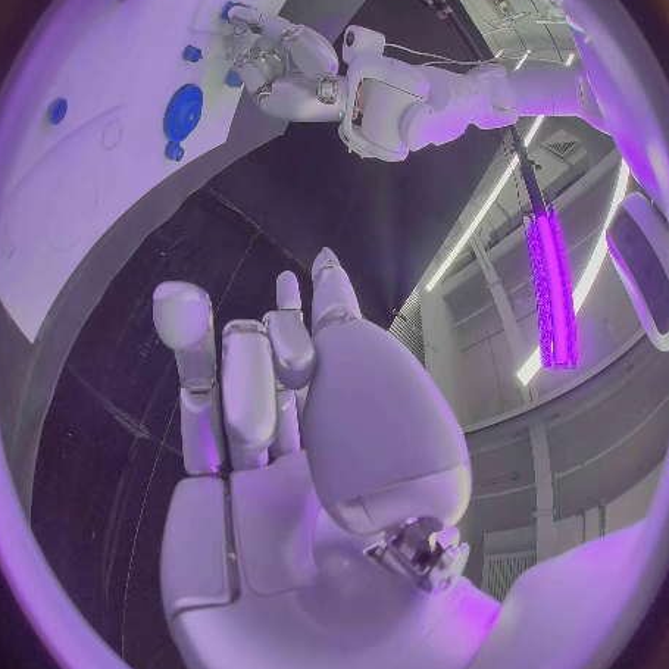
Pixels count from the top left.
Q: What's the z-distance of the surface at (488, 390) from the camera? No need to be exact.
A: That's 214 cm.
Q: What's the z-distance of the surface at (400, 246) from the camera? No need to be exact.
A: That's 120 cm.
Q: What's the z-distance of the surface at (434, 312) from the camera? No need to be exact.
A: That's 246 cm.
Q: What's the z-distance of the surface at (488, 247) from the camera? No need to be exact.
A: That's 260 cm.
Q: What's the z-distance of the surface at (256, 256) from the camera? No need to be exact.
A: That's 97 cm.
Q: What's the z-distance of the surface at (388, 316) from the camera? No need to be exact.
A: That's 150 cm.
